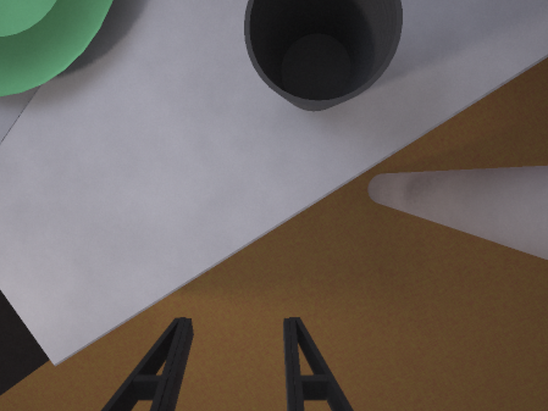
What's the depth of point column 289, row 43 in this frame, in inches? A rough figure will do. 10 in
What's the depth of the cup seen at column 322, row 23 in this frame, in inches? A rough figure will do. 9 in
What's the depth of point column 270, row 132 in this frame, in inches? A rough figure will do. 10 in
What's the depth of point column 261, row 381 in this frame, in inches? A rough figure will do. 43 in
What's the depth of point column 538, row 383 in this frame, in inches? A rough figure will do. 40 in
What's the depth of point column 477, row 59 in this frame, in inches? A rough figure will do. 10 in
